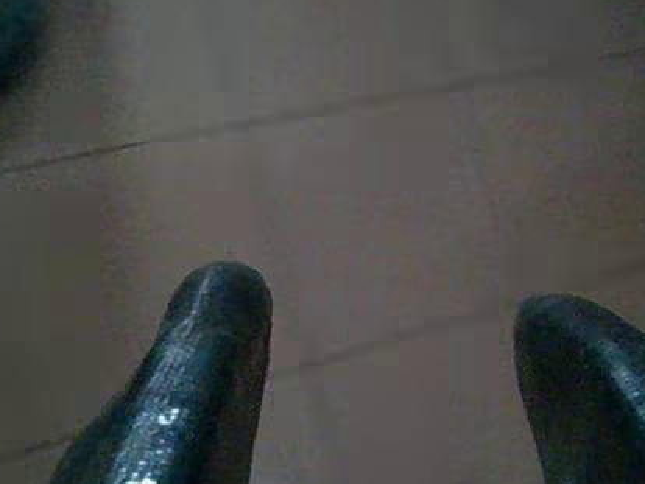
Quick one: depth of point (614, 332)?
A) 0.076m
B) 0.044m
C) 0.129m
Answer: A)
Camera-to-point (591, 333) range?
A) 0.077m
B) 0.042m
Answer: A)
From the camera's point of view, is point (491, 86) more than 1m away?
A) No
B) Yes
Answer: A)
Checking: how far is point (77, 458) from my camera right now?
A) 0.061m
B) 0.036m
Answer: A)
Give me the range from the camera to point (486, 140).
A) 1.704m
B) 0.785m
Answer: B)
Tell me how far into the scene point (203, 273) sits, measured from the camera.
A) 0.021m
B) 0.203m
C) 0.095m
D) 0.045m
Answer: C)
